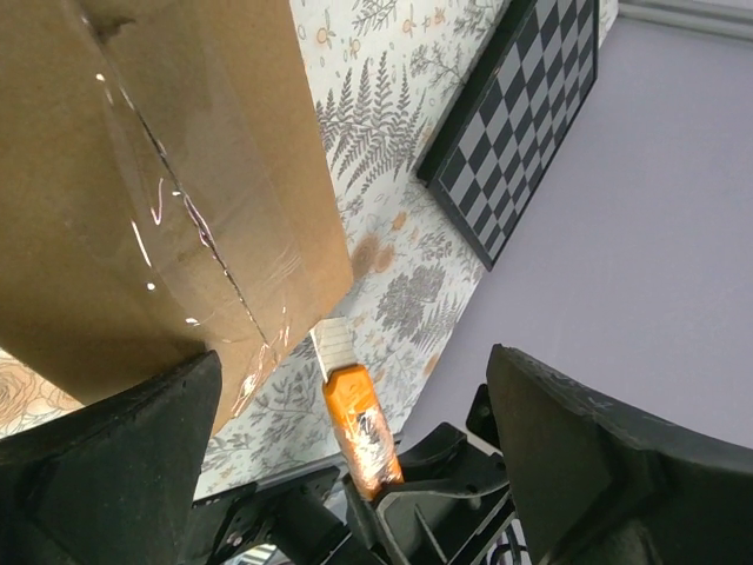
What's the left-right separation from the fingertips to the box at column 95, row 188 in cm?
From here, 4.8 cm left.
